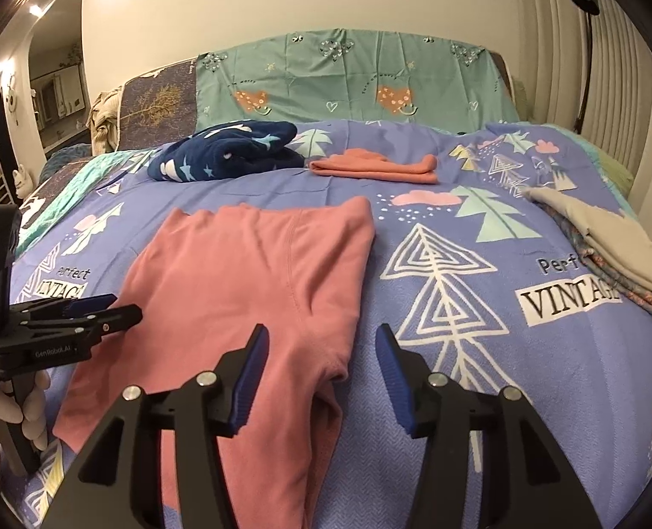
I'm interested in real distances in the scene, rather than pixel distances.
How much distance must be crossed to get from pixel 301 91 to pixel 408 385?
1.10 meters

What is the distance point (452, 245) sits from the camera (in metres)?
0.23

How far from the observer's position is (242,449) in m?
0.11

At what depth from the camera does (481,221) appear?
0.25 m

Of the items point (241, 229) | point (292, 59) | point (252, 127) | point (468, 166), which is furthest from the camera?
point (292, 59)

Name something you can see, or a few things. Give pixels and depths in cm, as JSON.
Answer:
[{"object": "bedspread", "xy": [406, 192], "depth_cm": 31.4}]

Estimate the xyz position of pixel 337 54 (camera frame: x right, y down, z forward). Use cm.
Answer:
(5.1, -86.1, 81.8)

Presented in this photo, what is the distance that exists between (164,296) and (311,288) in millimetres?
131

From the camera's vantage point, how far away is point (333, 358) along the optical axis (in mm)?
141

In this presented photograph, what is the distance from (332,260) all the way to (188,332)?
12.4cm

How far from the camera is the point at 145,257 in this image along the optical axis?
0.22m

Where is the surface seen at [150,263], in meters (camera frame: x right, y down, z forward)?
(-0.175, 0.000, 0.220)

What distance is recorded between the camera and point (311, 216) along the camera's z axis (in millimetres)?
262

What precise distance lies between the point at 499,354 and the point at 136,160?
0.96 m

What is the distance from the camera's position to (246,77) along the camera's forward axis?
877 millimetres

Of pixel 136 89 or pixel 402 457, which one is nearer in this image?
pixel 402 457

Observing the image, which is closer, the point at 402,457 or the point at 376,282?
the point at 402,457

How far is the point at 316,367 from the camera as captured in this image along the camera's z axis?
0.444ft
